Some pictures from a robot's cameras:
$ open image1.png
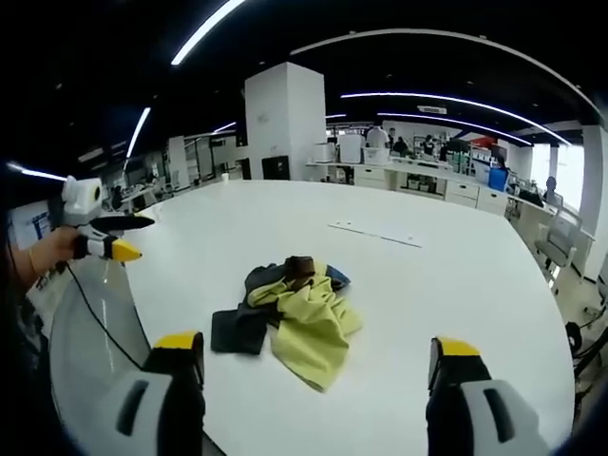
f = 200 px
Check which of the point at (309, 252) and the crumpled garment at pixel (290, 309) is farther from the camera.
point at (309, 252)
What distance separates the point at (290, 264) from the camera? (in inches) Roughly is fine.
12
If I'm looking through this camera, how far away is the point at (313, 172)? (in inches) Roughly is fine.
113
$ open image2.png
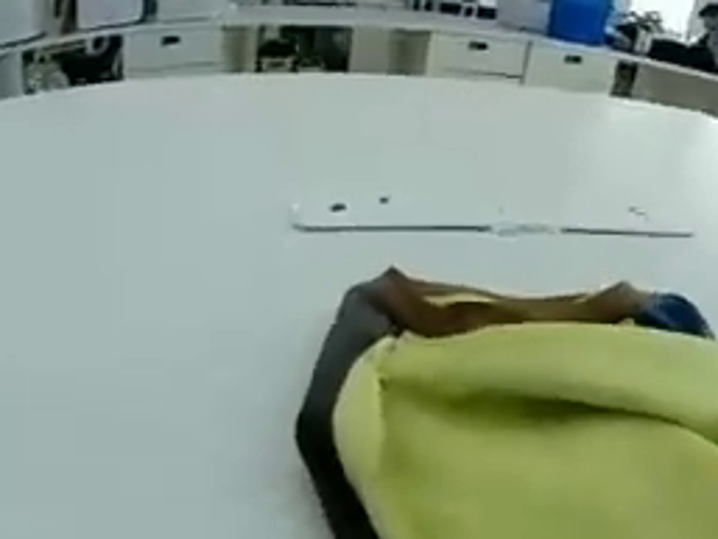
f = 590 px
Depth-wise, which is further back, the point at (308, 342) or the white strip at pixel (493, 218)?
white strip at pixel (493, 218)
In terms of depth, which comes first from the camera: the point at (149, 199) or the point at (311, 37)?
point at (149, 199)
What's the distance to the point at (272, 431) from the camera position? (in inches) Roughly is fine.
8
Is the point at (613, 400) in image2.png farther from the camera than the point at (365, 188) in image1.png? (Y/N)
N
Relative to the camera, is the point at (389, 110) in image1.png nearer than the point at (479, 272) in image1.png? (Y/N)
N
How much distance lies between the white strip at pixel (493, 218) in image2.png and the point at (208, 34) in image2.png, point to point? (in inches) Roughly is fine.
73
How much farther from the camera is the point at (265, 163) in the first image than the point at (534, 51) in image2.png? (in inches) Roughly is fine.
20
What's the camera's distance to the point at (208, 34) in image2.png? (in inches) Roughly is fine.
76
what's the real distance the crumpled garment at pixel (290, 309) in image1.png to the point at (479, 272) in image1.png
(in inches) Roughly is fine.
18
